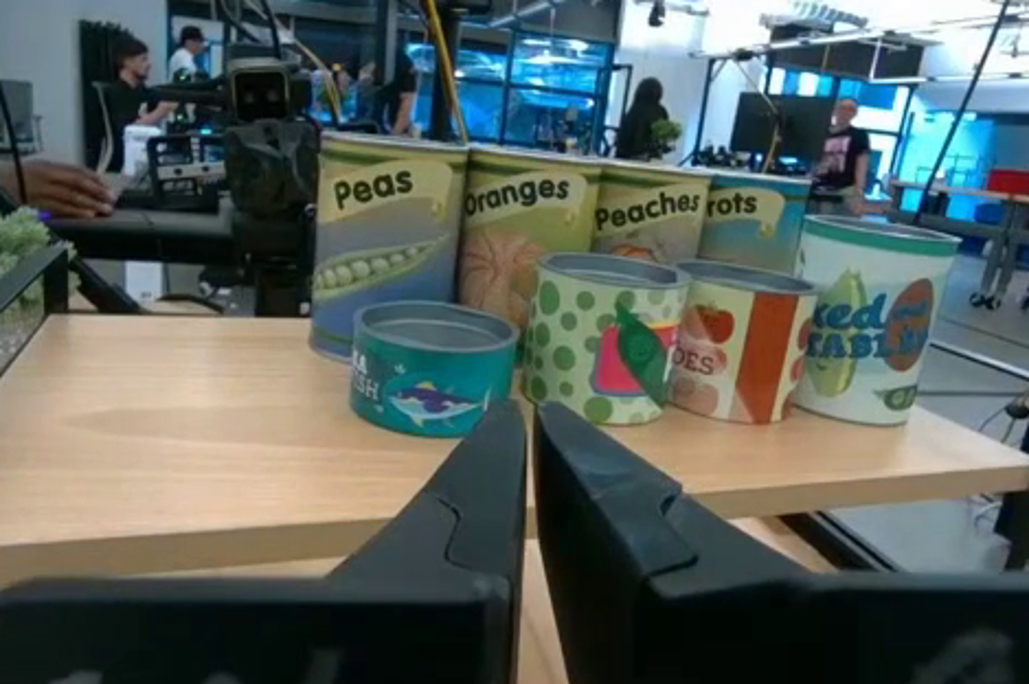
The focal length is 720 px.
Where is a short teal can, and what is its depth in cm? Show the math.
Location: (435, 371)
Opposite edges: (352, 363), (512, 375)
Span in the image = sqrt((512 - 352)^2 + (375 - 363)^2) = 160 px
Real span: about 5.9 cm
Distance = focal length * real span / span in the image = 720 * 5.9 / 160 = 26.6 cm
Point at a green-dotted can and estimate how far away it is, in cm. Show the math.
Location: (604, 336)
Opposite edges: (529, 326), (674, 352)
Span in the image = sqrt((674 - 529)^2 + (352 - 326)^2) = 147 px
Real span: about 5.9 cm
Distance = focal length * real span / span in the image = 720 * 5.9 / 147 = 28.9 cm
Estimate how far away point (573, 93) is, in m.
4.546
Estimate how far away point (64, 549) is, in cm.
17.4
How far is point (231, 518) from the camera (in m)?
0.191
